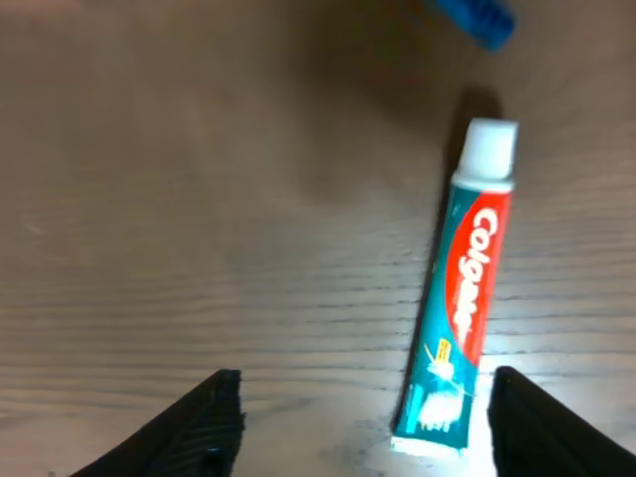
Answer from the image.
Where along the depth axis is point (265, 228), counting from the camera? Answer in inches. approx. 7.3 in
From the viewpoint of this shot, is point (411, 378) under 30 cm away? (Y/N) Y
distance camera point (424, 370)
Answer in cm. approx. 17.1 cm
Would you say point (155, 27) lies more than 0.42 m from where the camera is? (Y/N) N
